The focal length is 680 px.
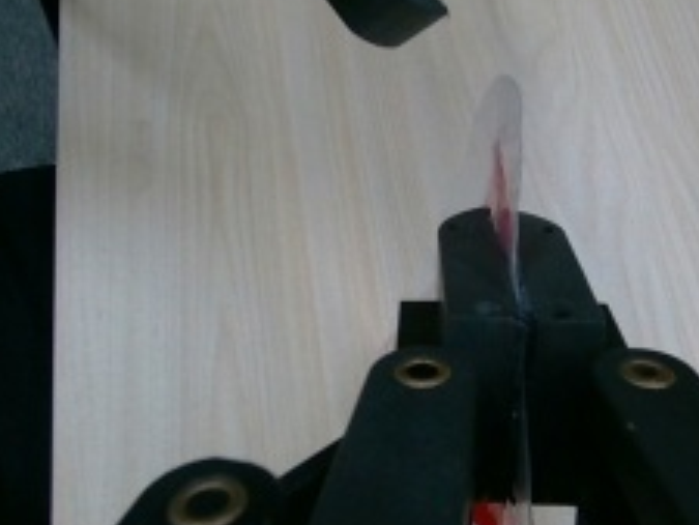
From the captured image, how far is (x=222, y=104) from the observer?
13.12 inches

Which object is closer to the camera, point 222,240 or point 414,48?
point 222,240

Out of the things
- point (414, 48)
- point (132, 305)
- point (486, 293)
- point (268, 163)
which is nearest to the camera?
point (486, 293)

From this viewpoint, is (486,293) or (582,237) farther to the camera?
(582,237)

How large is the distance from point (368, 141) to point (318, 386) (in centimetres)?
11.9

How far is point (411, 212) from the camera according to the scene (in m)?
0.315

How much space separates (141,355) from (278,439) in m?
0.067

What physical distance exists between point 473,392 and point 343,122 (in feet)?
0.902

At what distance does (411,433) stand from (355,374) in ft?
0.753

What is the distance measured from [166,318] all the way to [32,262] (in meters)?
0.128

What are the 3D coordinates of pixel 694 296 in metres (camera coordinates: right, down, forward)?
(0.162, 0.016, 0.300)

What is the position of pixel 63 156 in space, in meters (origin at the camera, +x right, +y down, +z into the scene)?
(-0.129, -0.049, 0.324)

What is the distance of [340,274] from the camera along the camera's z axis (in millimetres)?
305

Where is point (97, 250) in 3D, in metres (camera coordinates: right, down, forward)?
(-0.108, -0.006, 0.309)

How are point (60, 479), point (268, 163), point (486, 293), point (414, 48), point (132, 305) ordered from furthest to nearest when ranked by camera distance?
point (414, 48) → point (268, 163) → point (132, 305) → point (60, 479) → point (486, 293)

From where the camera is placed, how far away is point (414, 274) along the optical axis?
0.305 m

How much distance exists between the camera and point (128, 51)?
0.343 m

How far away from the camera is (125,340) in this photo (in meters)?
0.297

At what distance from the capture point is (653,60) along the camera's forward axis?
34.3cm

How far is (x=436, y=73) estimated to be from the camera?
340 millimetres

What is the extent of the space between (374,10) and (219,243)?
0.184 meters

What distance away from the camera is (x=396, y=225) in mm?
312

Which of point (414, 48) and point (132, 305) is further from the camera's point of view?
point (414, 48)
